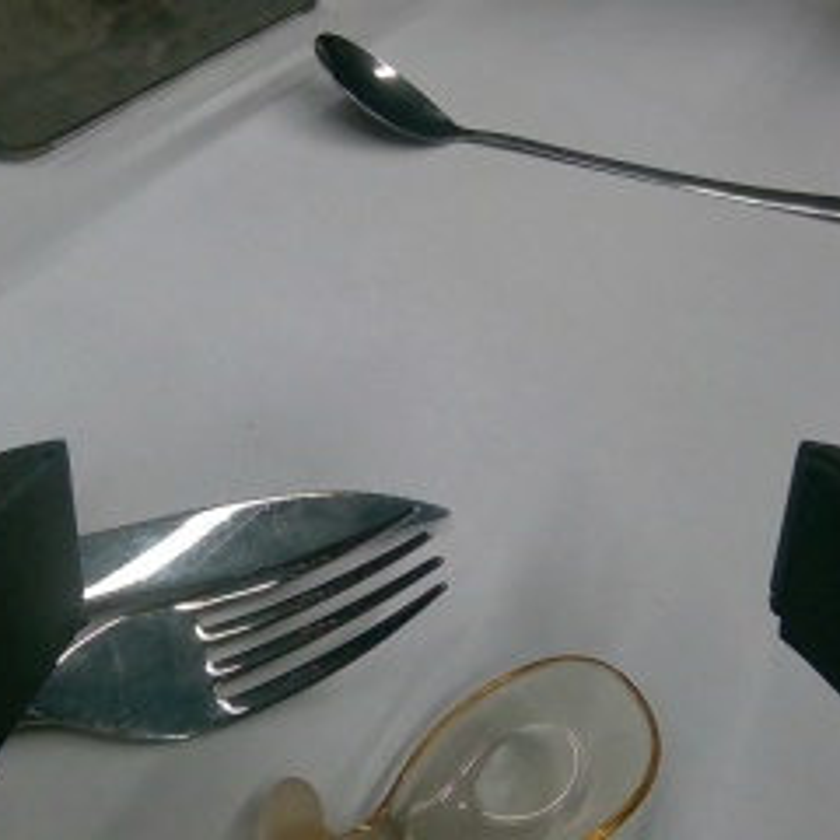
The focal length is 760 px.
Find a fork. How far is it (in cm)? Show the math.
Position in the image: (159, 673)
Opposite edges: (219, 595), (251, 713)
Size in pixels = √((251 − 219)² + (713 − 595)²) = 122 px
Actual size ≈ 2.1 cm
Depth = focal length × actual size / size in pixels = 760 × 2.1 / 122 = 13.1 cm
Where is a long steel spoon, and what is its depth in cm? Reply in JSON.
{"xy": [369, 78], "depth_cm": 22.8}
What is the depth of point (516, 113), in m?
0.26
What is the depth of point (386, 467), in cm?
16.0
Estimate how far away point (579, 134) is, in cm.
25.5
